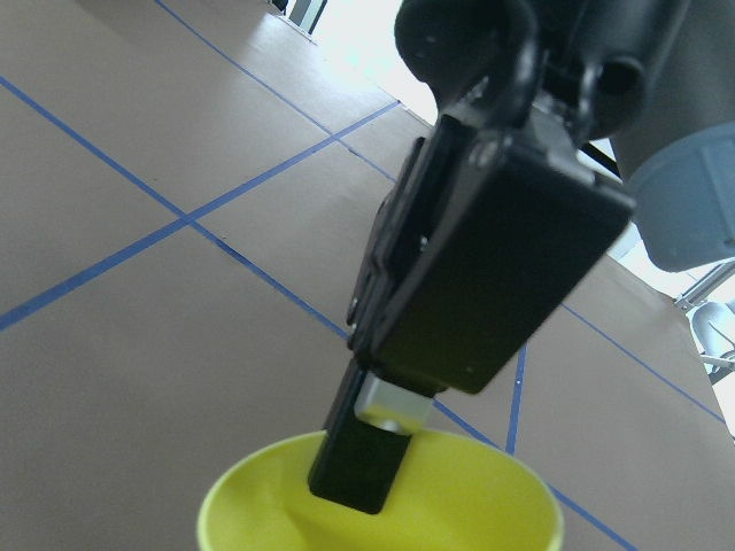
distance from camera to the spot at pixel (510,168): 10 centimetres
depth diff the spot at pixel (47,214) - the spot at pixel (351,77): -69 centimetres
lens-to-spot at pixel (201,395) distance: 40 centimetres
